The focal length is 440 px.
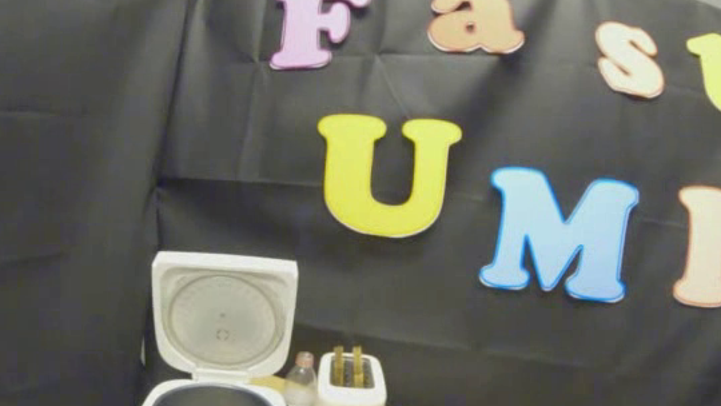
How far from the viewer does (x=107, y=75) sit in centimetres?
107.4

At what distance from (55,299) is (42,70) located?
71.9cm

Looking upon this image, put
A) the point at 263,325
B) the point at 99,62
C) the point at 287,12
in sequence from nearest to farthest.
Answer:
1. the point at 263,325
2. the point at 99,62
3. the point at 287,12

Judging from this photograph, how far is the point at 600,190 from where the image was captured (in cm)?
91.7

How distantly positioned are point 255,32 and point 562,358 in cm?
141.1

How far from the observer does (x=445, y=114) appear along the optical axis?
1.08 m

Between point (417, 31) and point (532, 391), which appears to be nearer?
point (532, 391)

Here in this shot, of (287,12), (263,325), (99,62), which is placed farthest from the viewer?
(287,12)

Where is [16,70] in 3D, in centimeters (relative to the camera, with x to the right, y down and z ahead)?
(-82.5, -43.3, 77.3)

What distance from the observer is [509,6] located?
1.03 metres

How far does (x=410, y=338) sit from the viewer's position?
105.8 centimetres

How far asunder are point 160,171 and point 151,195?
12.5 centimetres

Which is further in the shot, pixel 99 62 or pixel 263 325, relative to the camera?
pixel 99 62

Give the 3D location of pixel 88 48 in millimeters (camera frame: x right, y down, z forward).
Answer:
(-753, -557, 998)

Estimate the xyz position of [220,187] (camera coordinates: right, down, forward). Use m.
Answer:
(-0.416, -0.059, 1.236)

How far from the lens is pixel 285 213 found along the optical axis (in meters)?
1.17

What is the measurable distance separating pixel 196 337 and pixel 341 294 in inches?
18.70

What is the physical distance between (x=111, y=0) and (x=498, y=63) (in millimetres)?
1162

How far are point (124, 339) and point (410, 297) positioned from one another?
882 millimetres

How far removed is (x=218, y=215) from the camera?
4.047 feet

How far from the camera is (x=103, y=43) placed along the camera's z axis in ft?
3.44

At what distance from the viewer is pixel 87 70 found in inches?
39.38

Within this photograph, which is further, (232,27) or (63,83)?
(232,27)
